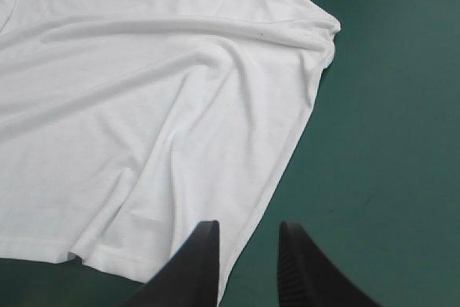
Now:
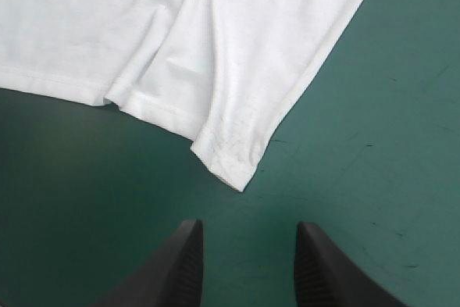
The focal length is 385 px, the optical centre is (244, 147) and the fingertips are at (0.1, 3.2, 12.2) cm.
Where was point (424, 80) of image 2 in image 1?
[355, 209]
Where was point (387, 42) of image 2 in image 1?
[320, 181]
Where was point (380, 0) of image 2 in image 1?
[308, 149]
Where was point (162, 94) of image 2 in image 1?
[124, 245]
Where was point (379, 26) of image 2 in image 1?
[311, 168]
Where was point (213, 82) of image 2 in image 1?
[173, 228]
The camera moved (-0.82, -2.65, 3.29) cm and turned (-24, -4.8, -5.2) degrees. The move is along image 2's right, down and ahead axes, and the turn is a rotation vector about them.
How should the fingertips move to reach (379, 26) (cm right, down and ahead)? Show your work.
In image 1: (311, 168)
Lens distortion: small, but the point shifts too little to triangulate reliably
Estimated depth ~ 30.9 cm
Right of the camera = (x - centre x) * depth / focal length = (379 - 244) * 30.9 / 385 = 10.8 cm
Down from the camera = (y - centre y) * depth / focal length = (26 - 147) * 30.9 / 385 = -9.7 cm
From the fingertips = (right, down, depth) - fingertips = (10.8, -9.7, 30.9) - (0.1, 3.2, 12.2) = (10.7, -12.9, 18.7) cm
Between the fingers? no
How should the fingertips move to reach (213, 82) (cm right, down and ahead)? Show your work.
In image 1: (173, 228)
Lens distortion: small
Corrected for the turn = (173, 228) rotated by (24, 4.8, 5.2) degrees = (207, 59)
Disparity in y = 59 - 82 = -23 px
Pixels from centre = 59 - 147 = -88 px
Depth = (focal length * move down - pixels from centre * move ahead) / disparity = (385 * (-2.65) - (-88) * 3.29) / (-23) = (-1020.25 - (-289.52)) / (-23) = -730.73 / (-23) = 31.8 cm
Right of the camera = (x - centre x) * depth / focal length = (213 - 244) * 31.8 / 385 = -2.6 cm
Down from the camera = (y - centre y) * depth / focal length = (82 - 147) * 31.8 / 385 = -5.4 cm
From the fingertips = (right, down, depth) - fingertips = (-2.6, -5.4, 31.8) - (0.1, 3.2, 12.2) = (-2.7, -8.6, 19.6) cm
Between the fingers? no
